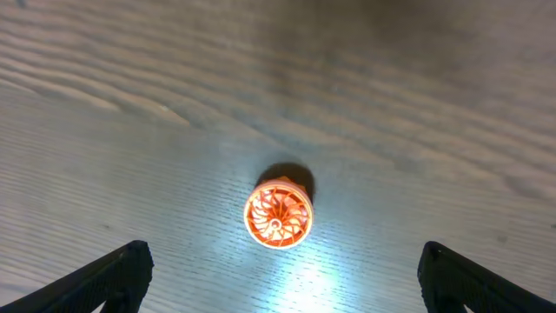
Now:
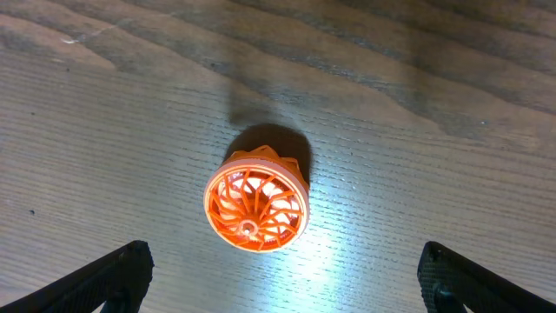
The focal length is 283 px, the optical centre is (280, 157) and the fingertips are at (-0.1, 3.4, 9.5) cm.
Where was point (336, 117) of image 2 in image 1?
[329, 158]
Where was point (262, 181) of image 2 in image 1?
[283, 196]
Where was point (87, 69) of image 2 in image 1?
[171, 126]
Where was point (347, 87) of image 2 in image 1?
[336, 140]
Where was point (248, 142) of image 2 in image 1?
[272, 174]
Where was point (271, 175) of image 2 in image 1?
[290, 191]
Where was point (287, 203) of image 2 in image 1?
[299, 210]
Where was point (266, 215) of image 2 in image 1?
[285, 218]
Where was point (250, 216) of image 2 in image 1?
[276, 217]
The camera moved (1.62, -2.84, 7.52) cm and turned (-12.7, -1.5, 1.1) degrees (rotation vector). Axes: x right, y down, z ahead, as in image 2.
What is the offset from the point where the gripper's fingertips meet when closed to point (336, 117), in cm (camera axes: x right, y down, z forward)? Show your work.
Same point in image 1: (329, 158)
Lens distortion: small
With the camera's turn undone = (329, 158) rotated by (12.7, 1.5, -1.1) degrees = (337, 93)
Disparity in y = 93 - 117 = -24 px
Pixels from centre = 93 - 157 = -64 px
Depth = (focal length · move down - pixels from centre · move ahead) / disparity = (283 · (-2.84) - (-64) · 7.52) / (-24) = (-803.72 - (-481.28)) / (-24) = -322.44 / (-24) = 13.4 cm
Right of the camera = (x - centre x) · depth / focal length = (336 - 280) · 13.4 / 283 = 2.7 cm
Down from the camera = (y - centre y) · depth / focal length = (117 - 157) · 13.4 / 283 = -1.9 cm
From the fingertips = (right, down, depth) - fingertips = (2.7, -1.9, 13.4) - (-0.1, 3.4, 9.5) = (2.8, -5.3, 3.9) cm
Between the fingers? no
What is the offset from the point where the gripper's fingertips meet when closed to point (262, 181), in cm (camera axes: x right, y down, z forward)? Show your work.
Same point in image 1: (283, 196)
Lens distortion: small
With the camera's turn undone = (283, 196) rotated by (12.7, 1.5, -1.1) degrees = (291, 133)
Disparity in y = 133 - 181 = -48 px
Pixels from centre = 133 - 157 = -24 px
Depth = (focal length · move down - pixels from centre · move ahead) / disparity = (283 · (-2.84) - (-24) · 7.52) / (-48) = (-803.72 - (-180.48)) / (-48) = -623.24 / (-48) = 13.0 cm
Right of the camera = (x - centre x) · depth / focal length = (262 - 280) · 13.0 / 283 = -0.8 cm
Down from the camera = (y - centre y) · depth / focal length = (181 - 157) · 13.0 / 283 = 1.1 cm
From the fingertips = (right, down, depth) - fingertips = (-0.8, 1.1, 13.0) - (-0.1, 3.4, 9.5) = (-0.7, -2.3, 3.5) cm
Between the fingers? no
